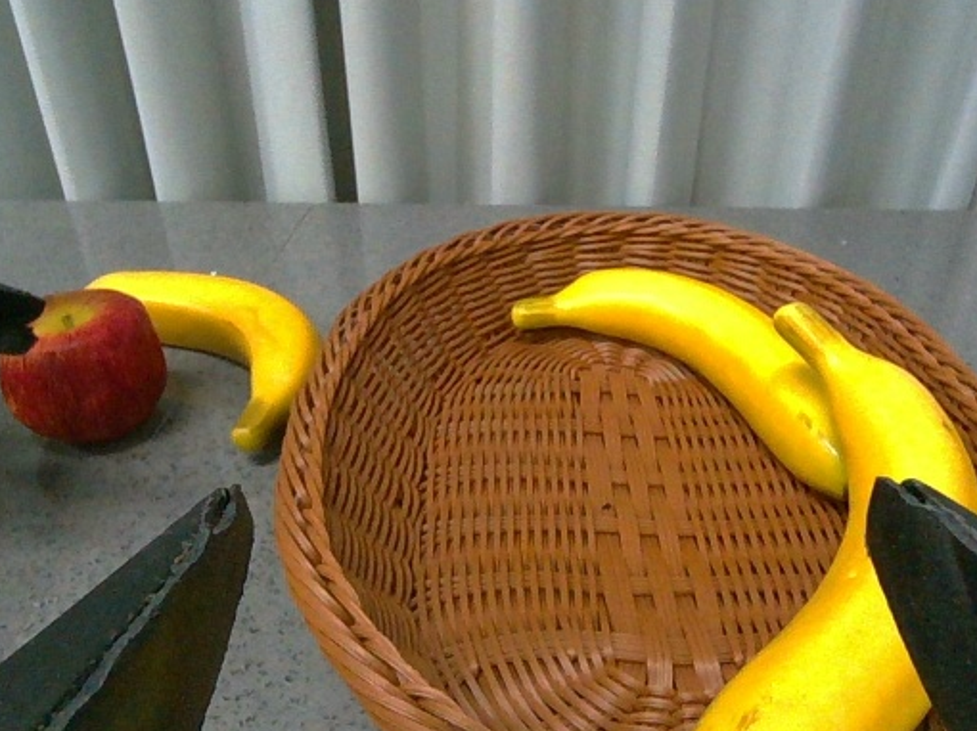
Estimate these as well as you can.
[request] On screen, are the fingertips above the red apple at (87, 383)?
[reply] No
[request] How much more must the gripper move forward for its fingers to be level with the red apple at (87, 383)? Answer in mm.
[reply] 201 millimeters
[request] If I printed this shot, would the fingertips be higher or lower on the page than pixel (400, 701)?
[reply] Higher
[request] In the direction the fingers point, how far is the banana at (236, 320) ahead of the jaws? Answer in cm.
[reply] 26.7 centimeters
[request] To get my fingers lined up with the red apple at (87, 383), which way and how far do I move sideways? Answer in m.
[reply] Left by 0.179 meters
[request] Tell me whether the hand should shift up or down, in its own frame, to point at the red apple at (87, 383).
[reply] Down
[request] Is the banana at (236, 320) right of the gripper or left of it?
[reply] Left
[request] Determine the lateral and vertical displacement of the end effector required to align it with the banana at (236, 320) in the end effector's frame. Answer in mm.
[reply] Left by 132 millimeters and down by 122 millimeters
